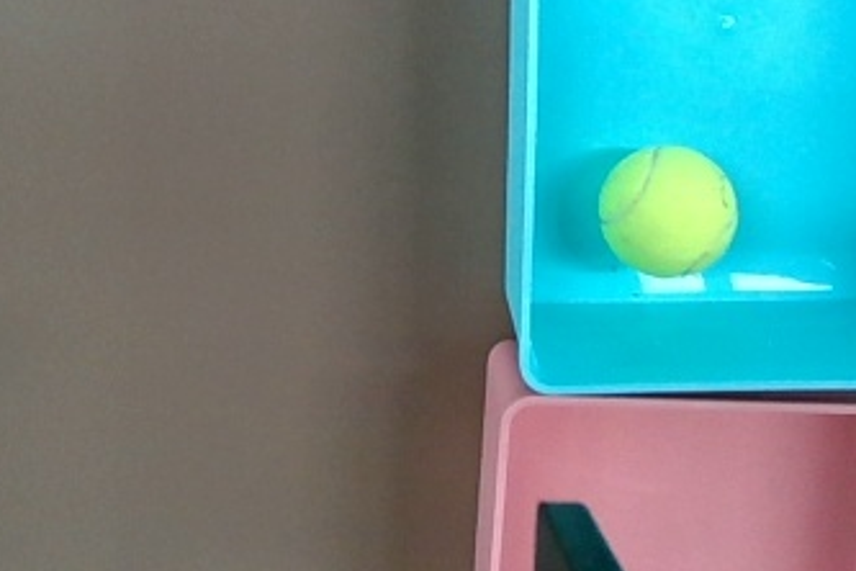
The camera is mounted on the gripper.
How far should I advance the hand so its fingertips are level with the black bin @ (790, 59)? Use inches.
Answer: no black bin in view
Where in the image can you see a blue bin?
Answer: (523, 6)
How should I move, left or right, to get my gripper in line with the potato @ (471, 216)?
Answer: not found
